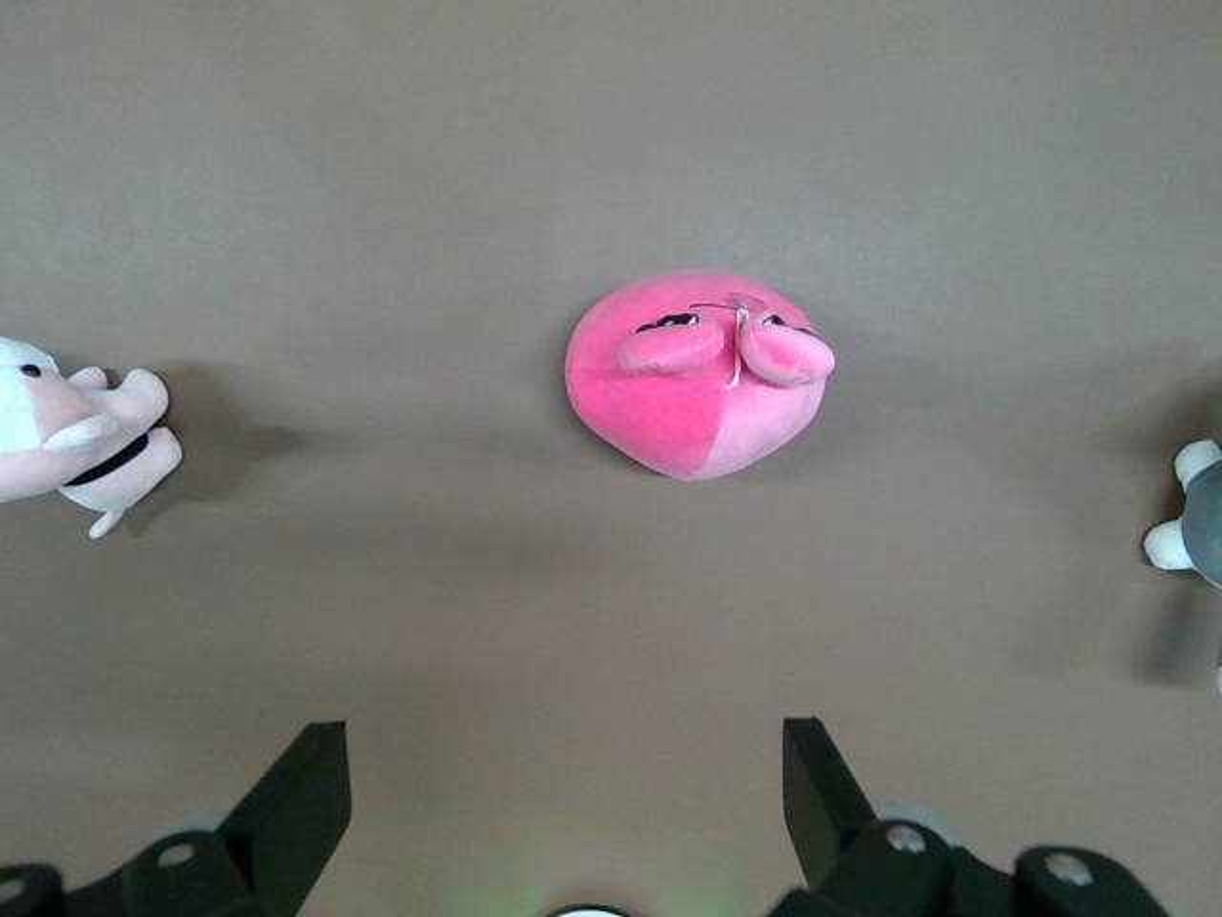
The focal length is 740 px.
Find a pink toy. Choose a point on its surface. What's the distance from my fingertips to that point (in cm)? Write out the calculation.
Where the fingertips would meet: at (566, 730), depth ≈ 16.4 cm
Pink toy: at (697, 373), depth ≈ 46.2 cm
Ahead = object depth - fingertip depth = 46.2 - 16.4 = 29.8 cm
Right of the fingertips ≈ 6.2 cm
Down from the fingertips ≈ -11.5 cm
Total distance = sqrt(ahead^2 + right^2 + down^2) = sqrt(29.8^2 + 6.2^2 + (-11.5)^2) = 32.5 cm
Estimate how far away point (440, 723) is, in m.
0.683
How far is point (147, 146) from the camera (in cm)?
60.7
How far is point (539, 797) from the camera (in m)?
0.692
